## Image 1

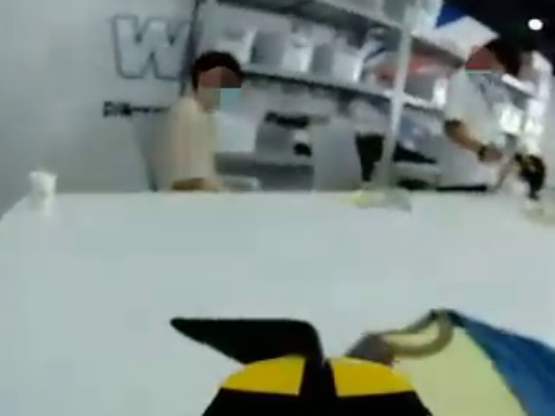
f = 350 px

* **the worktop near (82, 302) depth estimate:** 0.41 m
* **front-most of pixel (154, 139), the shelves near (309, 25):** Pixel (154, 139)
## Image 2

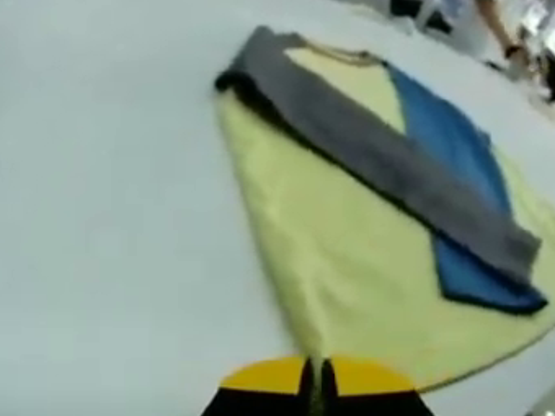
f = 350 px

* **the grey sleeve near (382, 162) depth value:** 0.25 m
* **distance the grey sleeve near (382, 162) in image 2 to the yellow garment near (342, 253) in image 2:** 0.10 m
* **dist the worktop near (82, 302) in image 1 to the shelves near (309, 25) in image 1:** 2.91 m
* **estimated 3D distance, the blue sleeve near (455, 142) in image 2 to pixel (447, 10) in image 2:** 3.34 m
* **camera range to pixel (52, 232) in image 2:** 0.13 m
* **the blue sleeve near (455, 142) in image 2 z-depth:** 0.34 m
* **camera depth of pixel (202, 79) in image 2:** 0.28 m
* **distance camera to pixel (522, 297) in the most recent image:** 0.18 m
